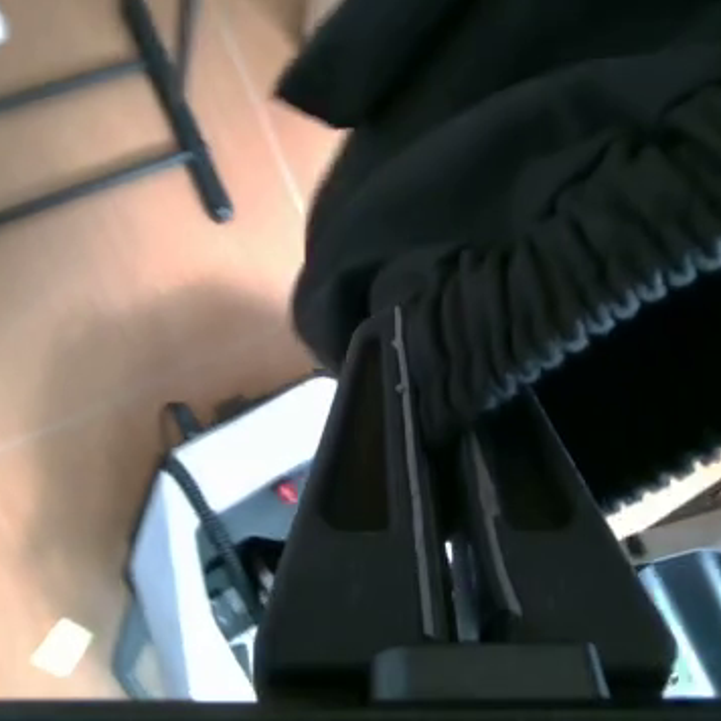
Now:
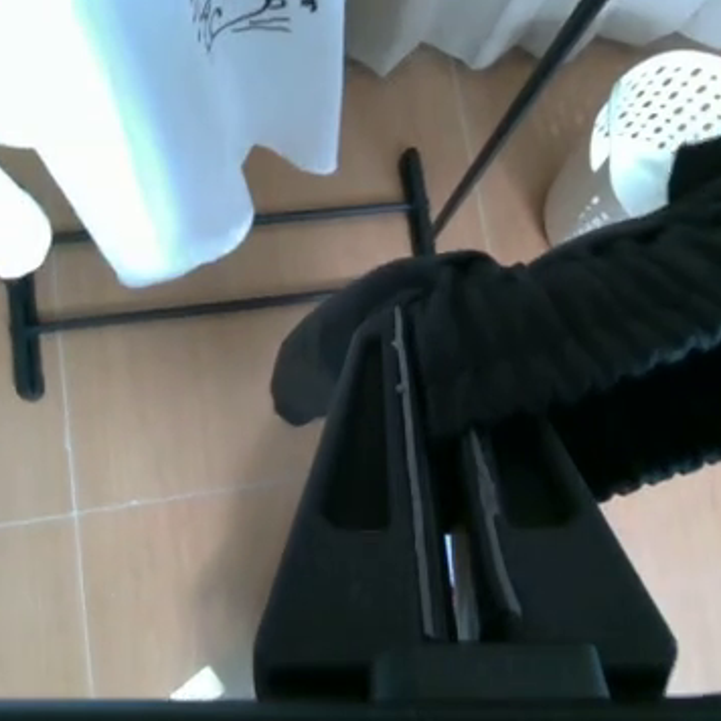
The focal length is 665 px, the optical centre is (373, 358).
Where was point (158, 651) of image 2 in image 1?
[2, 620]
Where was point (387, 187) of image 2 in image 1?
[115, 43]
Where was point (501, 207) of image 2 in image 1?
[253, 40]
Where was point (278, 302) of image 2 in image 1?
[21, 213]
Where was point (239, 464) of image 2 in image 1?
[31, 407]
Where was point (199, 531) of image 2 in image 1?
[7, 490]
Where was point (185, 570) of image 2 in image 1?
[4, 534]
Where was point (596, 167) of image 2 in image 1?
out of view
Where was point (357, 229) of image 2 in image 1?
[89, 102]
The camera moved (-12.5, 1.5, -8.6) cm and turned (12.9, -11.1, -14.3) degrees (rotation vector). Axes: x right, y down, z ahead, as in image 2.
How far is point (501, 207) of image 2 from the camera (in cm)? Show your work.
In image 1: (253, 40)
Lens distortion: small
With the camera's turn undone = (253, 40) rotated by (-12.9, 11.1, 14.3) degrees = (444, 206)
Parallax in x = 444 - 501 = -57 px
Pixels from centre = 444 - 373 = 71 px
Depth = (focal length * move right - pixels from centre * move ahead) / parallax = (665 * (-12.5) - 71 * (-8.6)) / (-57) = (-8312.5 - (-610.6)) / (-57) = -7701.9 / (-57) = 135.1 cm
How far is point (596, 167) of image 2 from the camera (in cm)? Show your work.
In image 1: out of view, so can't triangulate
Depth by eye: about 104.4 cm
